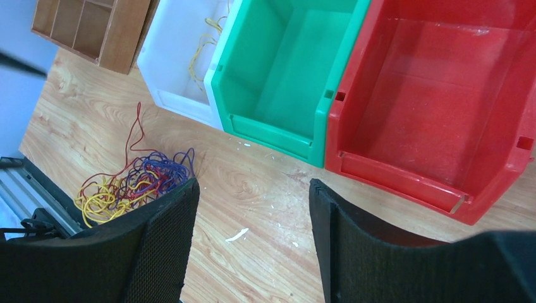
Input: Would the white bin seen at column 177, row 28 have to move leftward in the picture to reach its centre?
Output: no
Input: Would the horizontal pixel coordinate of the centre be larger than that of the organizer seen at column 432, row 125?
Output: no
